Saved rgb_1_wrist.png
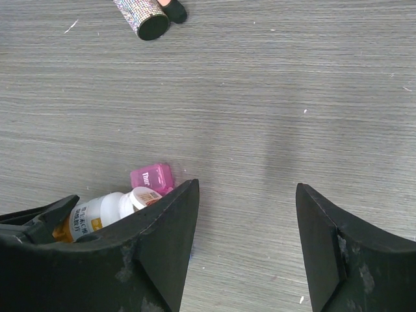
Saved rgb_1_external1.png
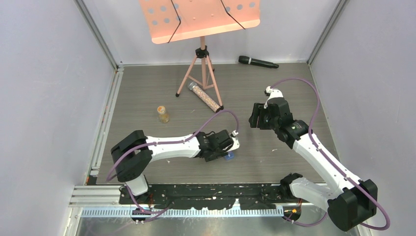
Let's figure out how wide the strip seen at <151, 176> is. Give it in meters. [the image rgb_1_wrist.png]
0.027 meters
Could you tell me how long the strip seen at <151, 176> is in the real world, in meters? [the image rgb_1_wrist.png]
0.045 meters
